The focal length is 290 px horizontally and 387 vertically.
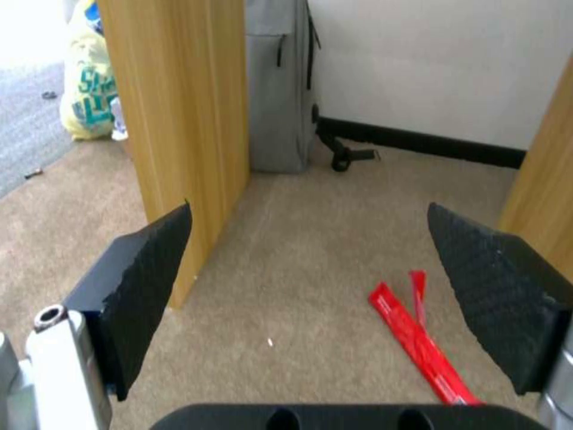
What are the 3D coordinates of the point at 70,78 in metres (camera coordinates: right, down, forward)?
(-0.729, -0.343, 0.975)

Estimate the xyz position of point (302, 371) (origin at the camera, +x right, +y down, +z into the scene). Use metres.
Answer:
(0.029, 0.198, 0.483)

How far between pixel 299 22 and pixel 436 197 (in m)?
0.54

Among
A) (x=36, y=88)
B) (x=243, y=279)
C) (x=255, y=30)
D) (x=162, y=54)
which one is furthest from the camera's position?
(x=36, y=88)

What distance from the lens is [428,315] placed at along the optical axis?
57.3 centimetres

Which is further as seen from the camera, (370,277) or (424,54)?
(424,54)

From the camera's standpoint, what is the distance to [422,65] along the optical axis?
878 mm

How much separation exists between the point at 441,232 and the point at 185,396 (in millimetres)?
452

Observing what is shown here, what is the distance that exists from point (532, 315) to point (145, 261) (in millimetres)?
110

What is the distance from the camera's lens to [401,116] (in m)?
0.95

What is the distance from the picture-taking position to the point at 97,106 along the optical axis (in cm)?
95.8

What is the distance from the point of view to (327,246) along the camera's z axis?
2.231 ft

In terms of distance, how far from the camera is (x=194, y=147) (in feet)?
1.75

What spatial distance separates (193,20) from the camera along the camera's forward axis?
0.49 metres

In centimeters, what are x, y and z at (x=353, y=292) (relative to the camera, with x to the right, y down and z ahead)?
(13.9, 12.2, 59.5)

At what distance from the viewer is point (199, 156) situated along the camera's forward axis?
21.88 inches

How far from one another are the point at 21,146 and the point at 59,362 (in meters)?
1.44

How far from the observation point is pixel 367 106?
96.7cm

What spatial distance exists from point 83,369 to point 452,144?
1.08 meters

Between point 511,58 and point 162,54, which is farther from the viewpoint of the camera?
point 511,58

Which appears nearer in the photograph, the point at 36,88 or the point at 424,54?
the point at 424,54

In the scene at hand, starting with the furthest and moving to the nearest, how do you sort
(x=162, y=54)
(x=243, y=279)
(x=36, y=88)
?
(x=36, y=88) > (x=243, y=279) > (x=162, y=54)

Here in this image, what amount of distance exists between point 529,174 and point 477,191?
0.731 feet
